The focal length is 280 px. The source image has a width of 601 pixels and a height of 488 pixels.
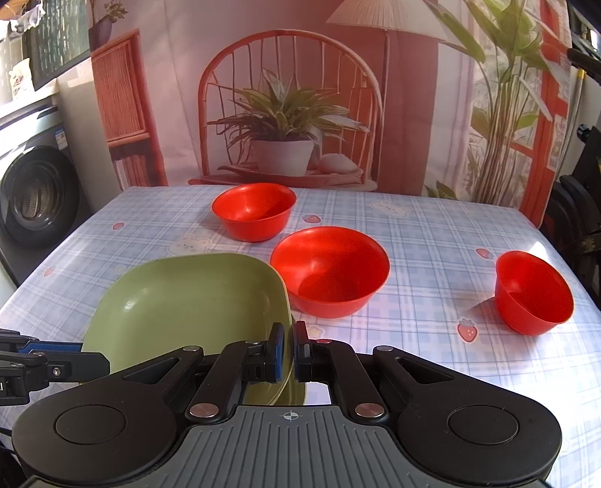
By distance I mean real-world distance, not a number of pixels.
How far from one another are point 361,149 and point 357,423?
2.045 ft

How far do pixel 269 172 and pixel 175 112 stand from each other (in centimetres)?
28.6

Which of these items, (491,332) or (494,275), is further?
(494,275)

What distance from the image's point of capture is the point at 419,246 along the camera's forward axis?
371 millimetres

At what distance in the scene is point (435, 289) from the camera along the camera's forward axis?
0.30 meters

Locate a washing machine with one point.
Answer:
(34, 188)

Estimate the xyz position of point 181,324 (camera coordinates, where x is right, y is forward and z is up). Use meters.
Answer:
(-0.077, 0.193, -0.046)

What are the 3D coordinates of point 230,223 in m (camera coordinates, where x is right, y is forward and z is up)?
(-0.074, 0.363, 0.051)

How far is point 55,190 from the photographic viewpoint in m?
1.05

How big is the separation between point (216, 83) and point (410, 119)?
43.5 centimetres

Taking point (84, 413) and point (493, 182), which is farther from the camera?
point (493, 182)

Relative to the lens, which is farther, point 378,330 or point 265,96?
point 265,96

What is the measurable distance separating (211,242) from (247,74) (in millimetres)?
388

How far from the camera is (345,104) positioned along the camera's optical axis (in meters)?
0.52

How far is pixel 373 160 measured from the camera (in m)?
0.60

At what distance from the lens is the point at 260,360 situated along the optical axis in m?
0.09

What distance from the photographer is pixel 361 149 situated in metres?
0.58

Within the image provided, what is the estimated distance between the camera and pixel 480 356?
0.23m
